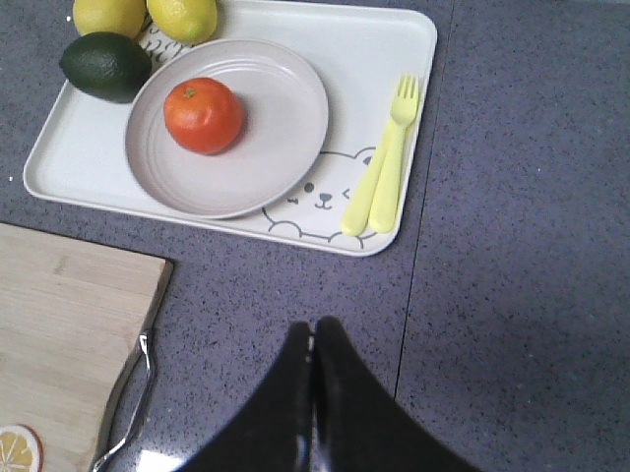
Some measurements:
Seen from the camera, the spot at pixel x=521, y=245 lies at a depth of 0.40 meters.
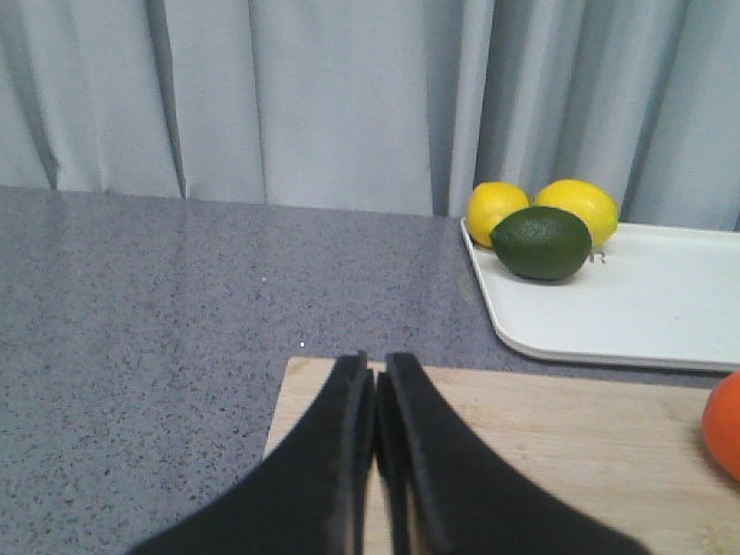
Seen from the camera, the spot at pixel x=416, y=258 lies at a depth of 0.57 meters.
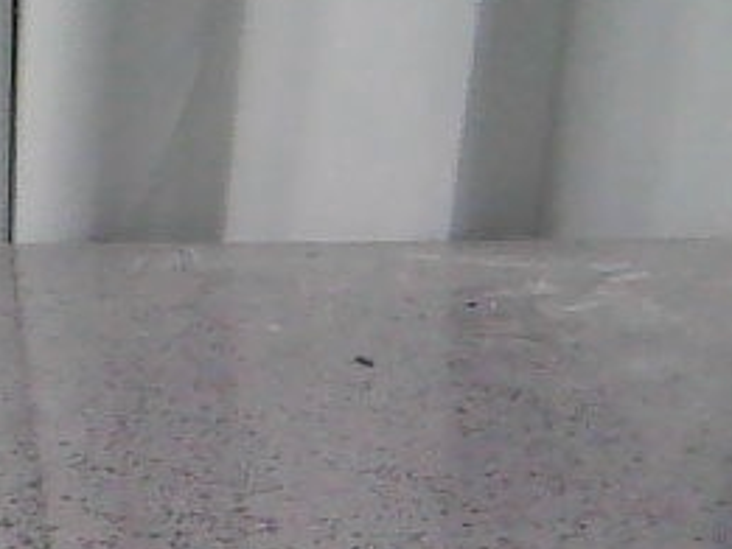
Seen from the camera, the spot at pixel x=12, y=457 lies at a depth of 0.43 meters.
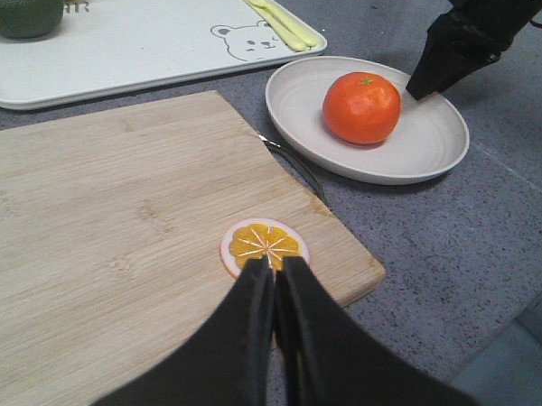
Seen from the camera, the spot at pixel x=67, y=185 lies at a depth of 0.31 meters.
